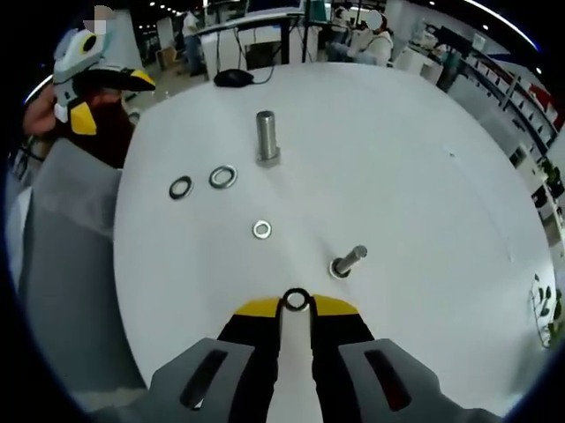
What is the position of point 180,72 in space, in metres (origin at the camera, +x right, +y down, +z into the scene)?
(-2.434, -3.192, 2.714)

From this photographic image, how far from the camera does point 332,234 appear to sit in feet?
0.60

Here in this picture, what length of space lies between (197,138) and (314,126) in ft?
0.61

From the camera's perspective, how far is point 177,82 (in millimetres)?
2354

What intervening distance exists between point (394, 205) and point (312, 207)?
100 millimetres

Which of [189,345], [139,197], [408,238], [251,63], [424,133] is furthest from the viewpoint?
[251,63]

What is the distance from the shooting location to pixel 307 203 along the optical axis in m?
0.20

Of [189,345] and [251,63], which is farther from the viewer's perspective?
[251,63]

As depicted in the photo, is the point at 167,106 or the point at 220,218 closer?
the point at 220,218

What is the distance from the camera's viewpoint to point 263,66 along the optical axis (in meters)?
1.77

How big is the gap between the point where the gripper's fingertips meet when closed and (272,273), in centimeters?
4.4

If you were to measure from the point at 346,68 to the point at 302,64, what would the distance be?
14.5 cm

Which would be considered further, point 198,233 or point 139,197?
point 139,197

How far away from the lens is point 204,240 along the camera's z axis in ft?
0.58

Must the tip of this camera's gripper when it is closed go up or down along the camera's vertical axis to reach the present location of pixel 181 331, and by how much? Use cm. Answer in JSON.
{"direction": "down", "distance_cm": 5.0}

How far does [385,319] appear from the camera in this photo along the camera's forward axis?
0.14 meters

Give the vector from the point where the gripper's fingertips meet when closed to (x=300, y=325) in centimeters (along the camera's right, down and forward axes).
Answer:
(0.6, 3.4, 1.6)

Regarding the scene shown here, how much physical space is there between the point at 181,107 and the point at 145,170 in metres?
0.20

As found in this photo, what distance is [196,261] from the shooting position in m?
0.17

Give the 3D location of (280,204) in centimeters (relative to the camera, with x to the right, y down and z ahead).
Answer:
(-1.0, -1.2, 19.8)

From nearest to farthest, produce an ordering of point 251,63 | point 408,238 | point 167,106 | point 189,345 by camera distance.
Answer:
point 189,345
point 408,238
point 167,106
point 251,63

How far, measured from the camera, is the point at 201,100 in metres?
0.33

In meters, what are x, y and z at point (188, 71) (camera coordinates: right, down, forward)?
(-2.130, -3.031, 2.630)

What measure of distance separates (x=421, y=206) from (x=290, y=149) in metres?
0.19

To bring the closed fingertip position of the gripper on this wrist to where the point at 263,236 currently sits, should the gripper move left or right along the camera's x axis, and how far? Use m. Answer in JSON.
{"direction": "left", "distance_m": 0.029}

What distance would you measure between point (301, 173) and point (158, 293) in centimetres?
21.2

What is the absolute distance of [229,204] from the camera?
19.8cm
